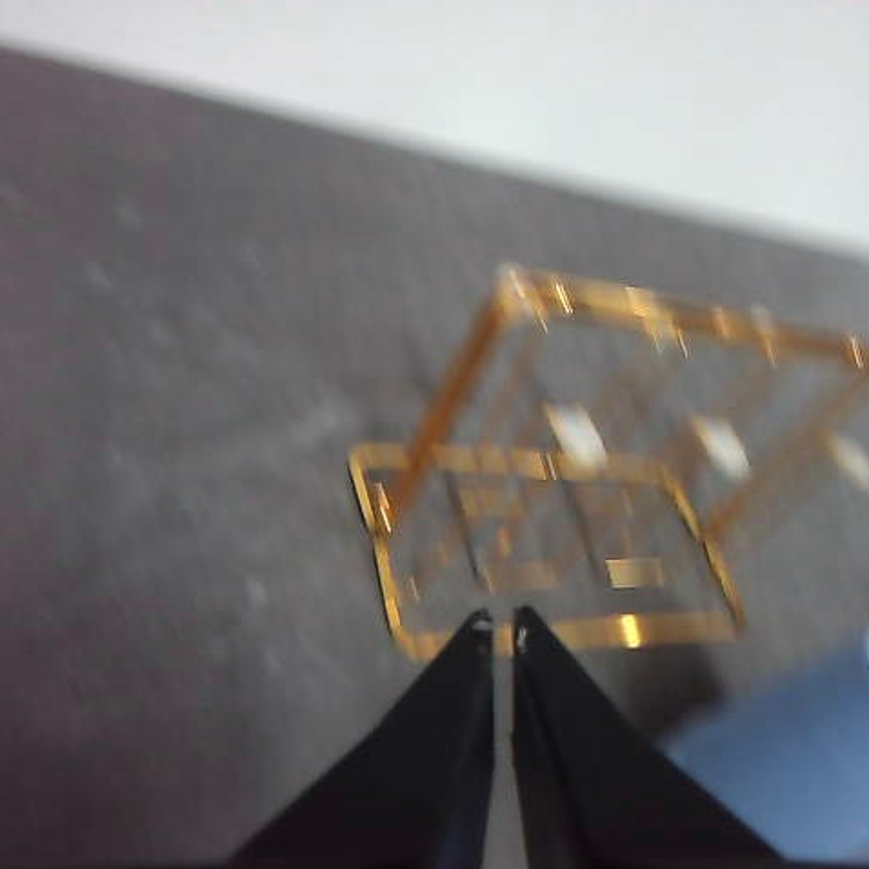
Input: Determine if the end effector, advanced 10 cm along its pointing direction, would still be short of the blue cup. Yes or no?
Output: yes
Input: Do you need to move left to be aligned with the blue cup? Yes or no?
Output: no
